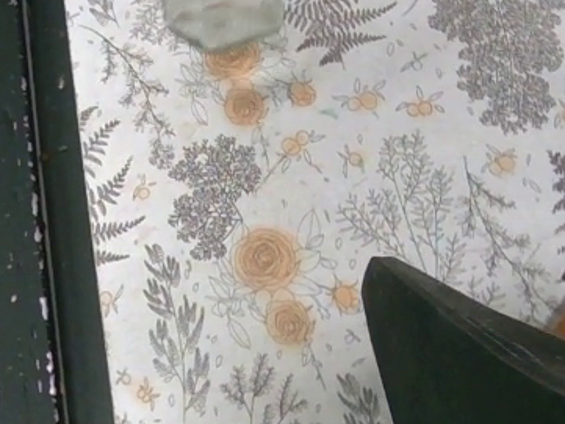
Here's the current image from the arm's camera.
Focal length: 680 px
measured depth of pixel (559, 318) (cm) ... 40.4
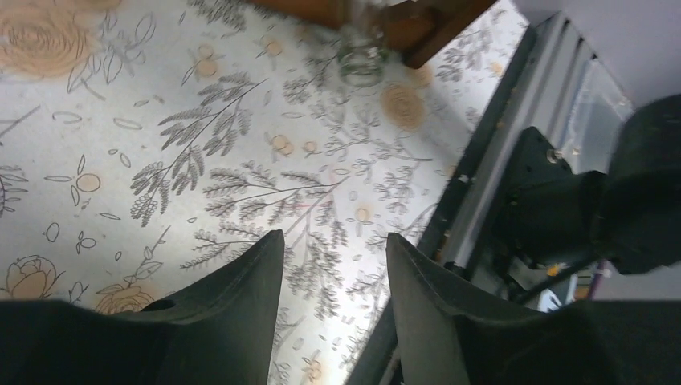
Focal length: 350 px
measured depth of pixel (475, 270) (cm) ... 24.9
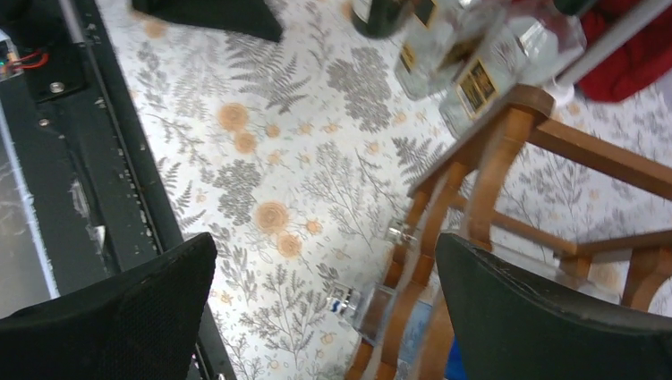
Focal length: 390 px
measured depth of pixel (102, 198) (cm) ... 47.5
